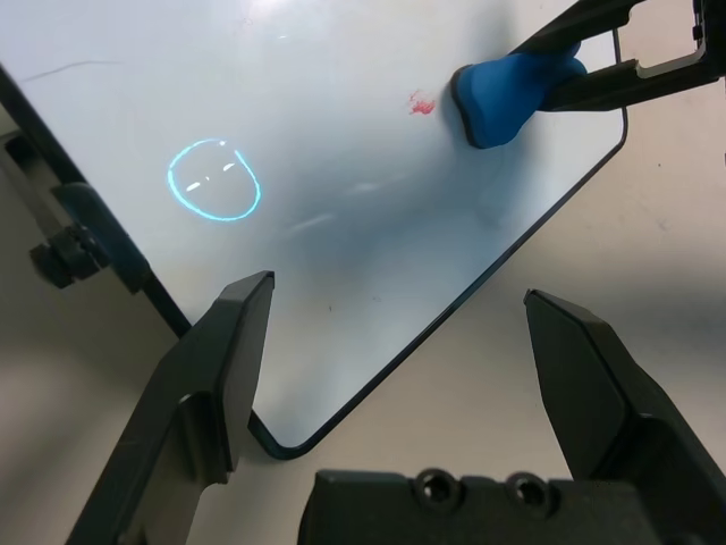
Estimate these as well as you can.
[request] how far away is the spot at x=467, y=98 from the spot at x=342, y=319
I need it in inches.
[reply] 5
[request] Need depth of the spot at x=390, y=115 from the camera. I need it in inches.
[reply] 8
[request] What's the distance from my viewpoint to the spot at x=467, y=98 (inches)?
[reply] 8
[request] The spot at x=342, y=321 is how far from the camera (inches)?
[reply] 8
